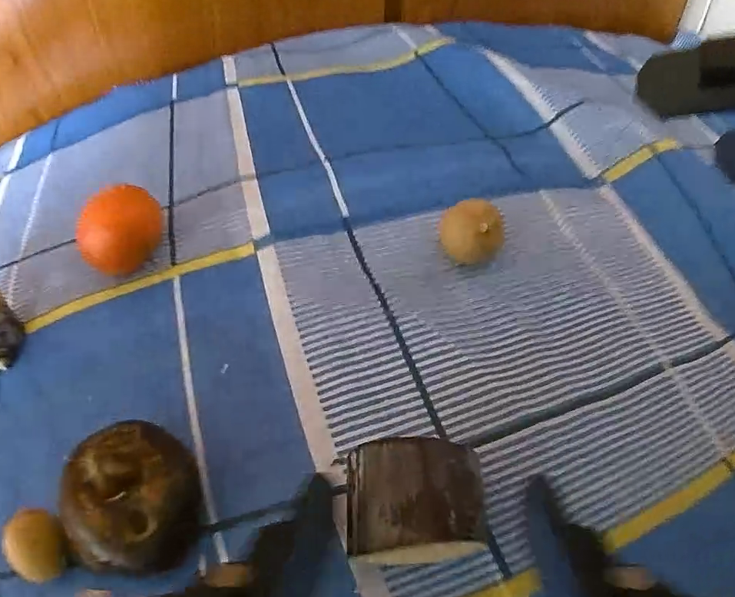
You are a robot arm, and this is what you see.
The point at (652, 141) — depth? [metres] Somewhere near 0.210 metres.
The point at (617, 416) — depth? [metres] Somewhere near 0.141 metres.
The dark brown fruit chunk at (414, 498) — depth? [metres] Somewhere near 0.098 metres.
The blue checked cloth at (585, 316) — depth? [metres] Somewhere near 0.170 metres.
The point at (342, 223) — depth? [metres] Somewhere near 0.200 metres.
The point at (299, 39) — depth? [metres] Somewhere near 0.336 metres.
